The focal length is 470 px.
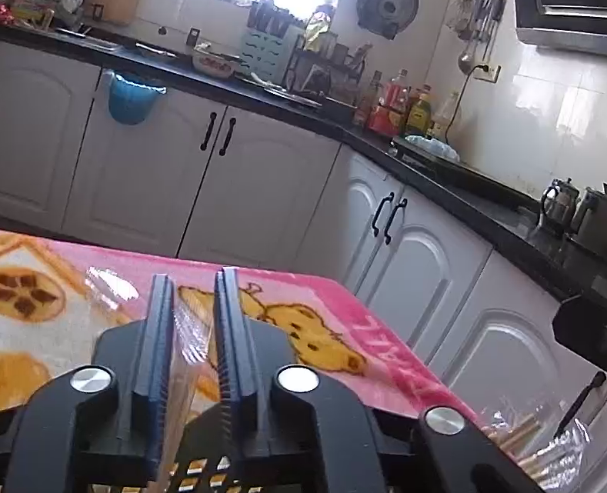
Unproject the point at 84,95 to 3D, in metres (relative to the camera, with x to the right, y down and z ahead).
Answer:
(-0.658, -0.456, 1.280)

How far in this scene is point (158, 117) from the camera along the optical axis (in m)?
1.377

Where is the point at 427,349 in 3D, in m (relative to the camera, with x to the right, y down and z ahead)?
(0.276, 0.226, 0.999)

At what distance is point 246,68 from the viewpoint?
1.864 metres

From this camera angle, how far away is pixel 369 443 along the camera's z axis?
7.1 cm

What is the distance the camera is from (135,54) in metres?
1.438

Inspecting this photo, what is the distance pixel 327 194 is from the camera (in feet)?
5.321

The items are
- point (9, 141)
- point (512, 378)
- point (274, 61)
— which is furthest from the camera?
point (274, 61)

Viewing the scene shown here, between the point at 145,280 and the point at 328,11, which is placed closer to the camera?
the point at 145,280

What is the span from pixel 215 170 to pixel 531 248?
104.0cm

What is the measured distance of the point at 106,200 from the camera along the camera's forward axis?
4.756 feet

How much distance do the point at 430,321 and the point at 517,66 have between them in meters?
1.155

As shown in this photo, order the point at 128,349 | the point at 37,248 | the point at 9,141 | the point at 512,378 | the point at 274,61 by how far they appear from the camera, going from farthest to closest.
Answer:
the point at 274,61, the point at 9,141, the point at 512,378, the point at 37,248, the point at 128,349

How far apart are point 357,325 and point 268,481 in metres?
0.599

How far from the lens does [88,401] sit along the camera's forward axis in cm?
7.0

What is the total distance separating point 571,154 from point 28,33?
1.748 metres

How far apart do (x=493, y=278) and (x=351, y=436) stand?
88.0cm

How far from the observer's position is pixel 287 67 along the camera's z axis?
1.938 m

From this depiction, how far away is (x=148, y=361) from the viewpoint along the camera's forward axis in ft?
0.279

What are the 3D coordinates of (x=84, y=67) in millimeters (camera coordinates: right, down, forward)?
(-648, -538, 1243)

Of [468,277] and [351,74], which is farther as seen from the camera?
[351,74]

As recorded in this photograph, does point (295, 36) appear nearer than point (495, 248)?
No

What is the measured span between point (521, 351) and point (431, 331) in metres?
0.264
